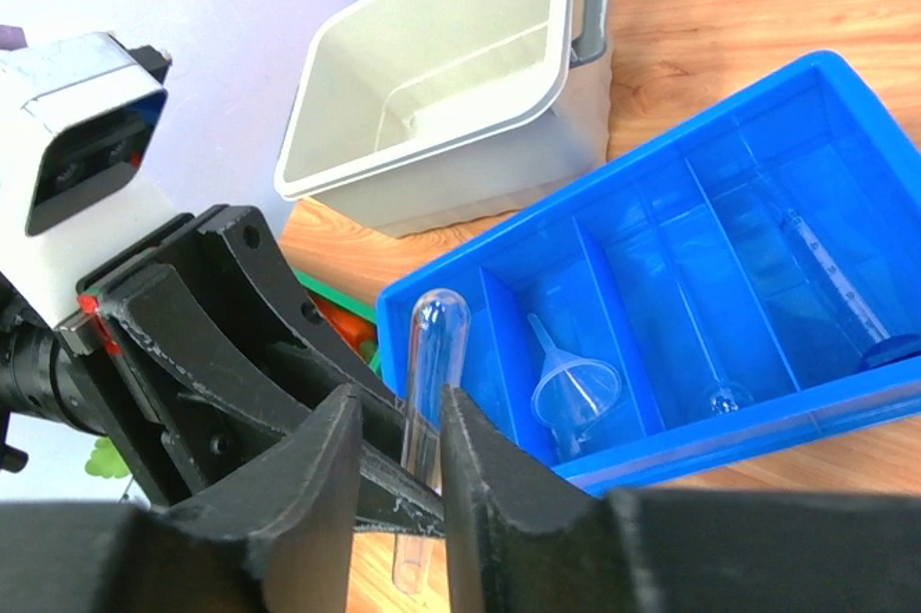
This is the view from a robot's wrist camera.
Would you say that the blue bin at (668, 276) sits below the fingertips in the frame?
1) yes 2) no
2
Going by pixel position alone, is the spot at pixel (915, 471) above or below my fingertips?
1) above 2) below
2
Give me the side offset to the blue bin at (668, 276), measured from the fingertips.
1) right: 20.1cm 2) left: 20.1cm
1
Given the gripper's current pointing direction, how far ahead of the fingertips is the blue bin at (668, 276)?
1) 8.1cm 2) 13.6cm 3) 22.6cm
3
